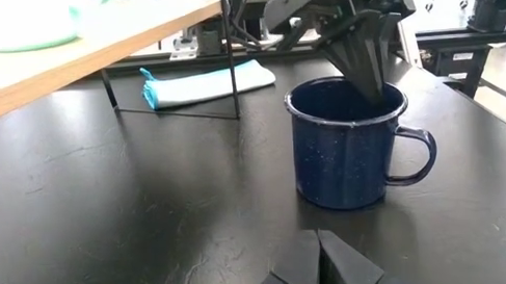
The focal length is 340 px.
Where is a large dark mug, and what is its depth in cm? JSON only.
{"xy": [345, 128], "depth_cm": 24.1}
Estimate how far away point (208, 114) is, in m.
0.47
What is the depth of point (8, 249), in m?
0.27
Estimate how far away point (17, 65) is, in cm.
19.7
